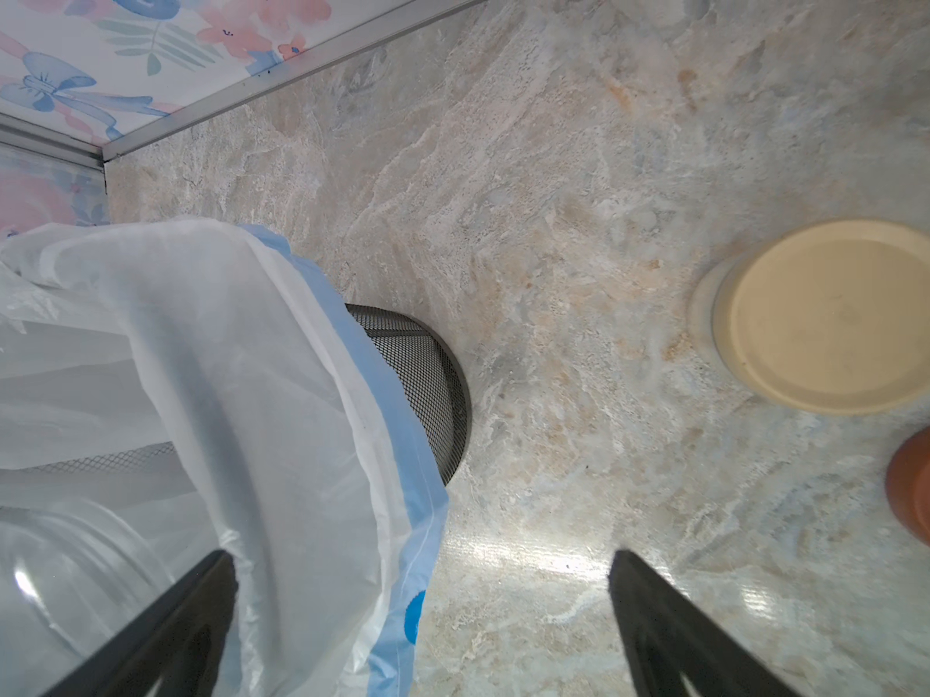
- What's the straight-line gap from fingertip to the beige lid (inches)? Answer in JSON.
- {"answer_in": 8.3}
